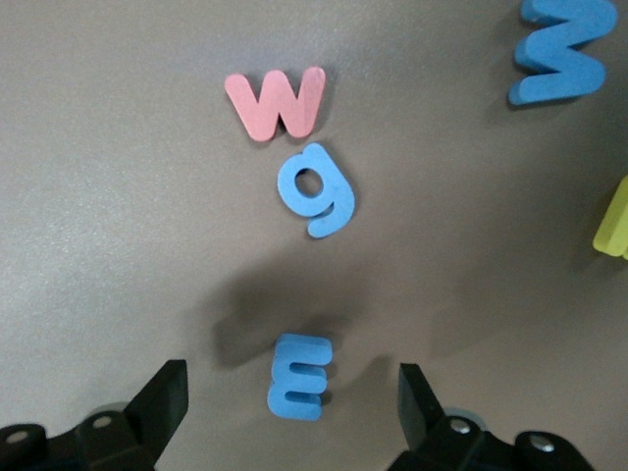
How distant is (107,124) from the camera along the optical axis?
0.463ft

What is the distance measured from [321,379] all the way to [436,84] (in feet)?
0.414

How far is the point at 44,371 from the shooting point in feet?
0.531

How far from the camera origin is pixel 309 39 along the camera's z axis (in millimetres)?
138

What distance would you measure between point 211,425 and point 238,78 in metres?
0.147

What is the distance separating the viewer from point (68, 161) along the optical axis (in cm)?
14.4

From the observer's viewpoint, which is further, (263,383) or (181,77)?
(263,383)

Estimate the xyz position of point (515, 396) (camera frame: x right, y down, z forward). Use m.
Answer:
(0.091, 0.072, 0.174)

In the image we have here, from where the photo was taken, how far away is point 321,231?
145mm

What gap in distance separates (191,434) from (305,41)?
17.2 cm

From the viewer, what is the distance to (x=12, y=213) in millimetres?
147

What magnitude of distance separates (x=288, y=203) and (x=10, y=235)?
0.365 feet

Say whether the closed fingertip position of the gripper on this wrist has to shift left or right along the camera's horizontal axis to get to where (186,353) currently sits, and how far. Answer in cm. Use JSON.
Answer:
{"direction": "left", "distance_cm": 4.6}

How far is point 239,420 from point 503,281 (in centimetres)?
13.2

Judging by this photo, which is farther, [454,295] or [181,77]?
[454,295]

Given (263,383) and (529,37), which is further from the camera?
(263,383)

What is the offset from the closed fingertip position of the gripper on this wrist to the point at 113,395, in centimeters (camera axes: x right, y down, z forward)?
(-7.9, 0.6, 0.2)

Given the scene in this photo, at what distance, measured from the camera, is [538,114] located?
0.147m

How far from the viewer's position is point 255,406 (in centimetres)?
17.0

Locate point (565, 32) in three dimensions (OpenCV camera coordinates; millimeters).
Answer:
(86, -72, 131)

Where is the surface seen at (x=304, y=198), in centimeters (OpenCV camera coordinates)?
(-0.5, -1.5, 14.2)

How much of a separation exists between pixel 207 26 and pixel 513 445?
6.45 inches

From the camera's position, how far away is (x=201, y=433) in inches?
6.76

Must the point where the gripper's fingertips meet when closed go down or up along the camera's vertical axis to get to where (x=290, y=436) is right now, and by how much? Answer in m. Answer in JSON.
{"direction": "down", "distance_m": 0.028}

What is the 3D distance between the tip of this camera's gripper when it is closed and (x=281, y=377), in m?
0.008
